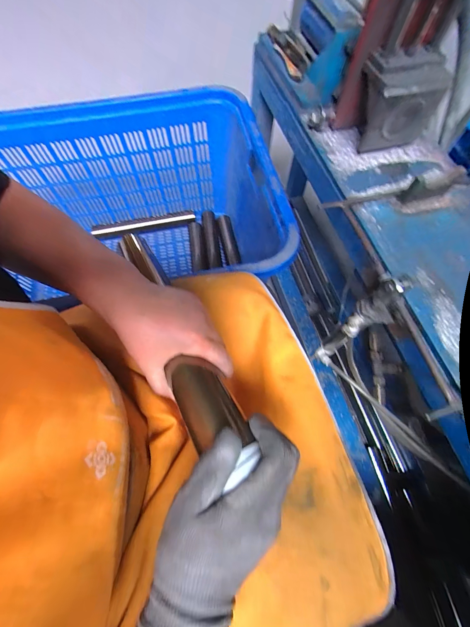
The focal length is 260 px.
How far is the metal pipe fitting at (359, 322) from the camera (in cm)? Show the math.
Edges: (319, 360), (409, 280)
True size ≈ 18.1 cm
Size in the image = sqrt((409 - 319)^2 + (360 - 280)^2) = 120 px
Depth = focal length * true size / size in the image = 260 * 18.1 / 120 = 39.2 cm
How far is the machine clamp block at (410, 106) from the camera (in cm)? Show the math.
Edges: (401, 50), (400, 147)
True size ≈ 14.2 cm
Size in the image = sqrt((401 - 400)^2 + (147 - 50)^2) = 97 px
Depth = focal length * true size / size in the image = 260 * 14.2 / 97 = 38.1 cm
